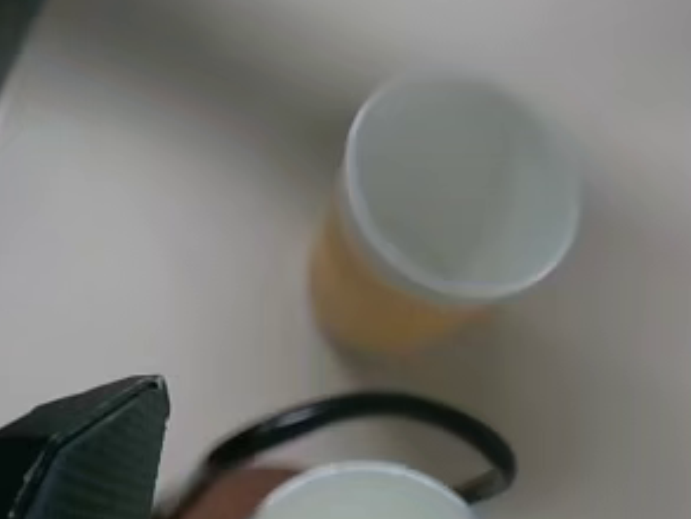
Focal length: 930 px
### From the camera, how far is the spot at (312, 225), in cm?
~34.5 centimeters.

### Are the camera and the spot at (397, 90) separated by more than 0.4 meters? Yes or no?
No.

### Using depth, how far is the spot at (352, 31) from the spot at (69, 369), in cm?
~18.1 centimeters.

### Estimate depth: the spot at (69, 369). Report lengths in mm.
~300 millimeters.

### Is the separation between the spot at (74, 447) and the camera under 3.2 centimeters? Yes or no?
No.

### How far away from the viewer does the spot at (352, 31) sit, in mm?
~389 millimeters.

